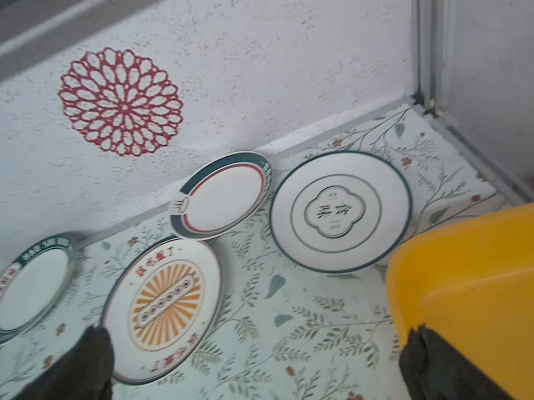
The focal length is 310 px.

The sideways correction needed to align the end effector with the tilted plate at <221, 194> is 6.7 cm left.
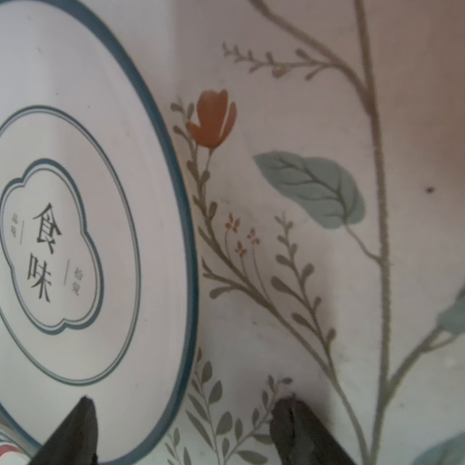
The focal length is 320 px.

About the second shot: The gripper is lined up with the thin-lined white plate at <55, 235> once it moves 5.7 cm left and 2.6 cm up.
